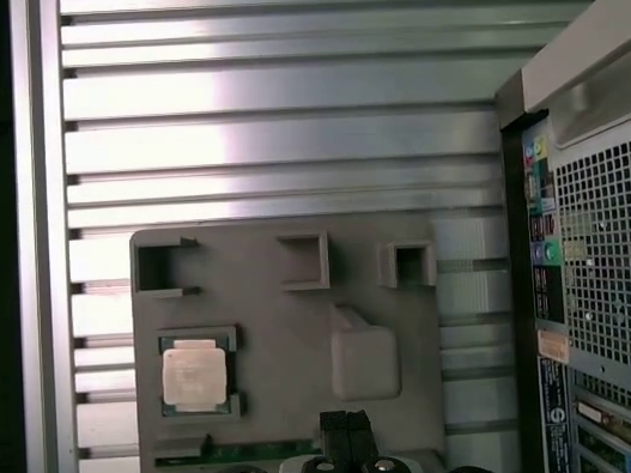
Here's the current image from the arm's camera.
Measured point to point, the spot at <437, 230> and the cpu seen at <195, 375> are 7.9 inches apart.
The actual distance between the spot at <72, 99> and the spot at <496, 418> is close to 15.4 inches.
Judging by eye, the cpu seen at <195, 375> is 12.7 inches from the camera.
Between the spot at <608, 428> and the spot at <132, 434>, the lens is nearest to the spot at <608, 428>.
The spot at <496, 418> lies at roughly 13.6 inches from the camera.
From the lens, the spot at <138, 333> is about 13.3 inches away.
In this image, the depth of the spot at <349, 223> is roughly 13.6 inches.
The distance between the lens and the spot at <437, 230> is 13.8 inches.
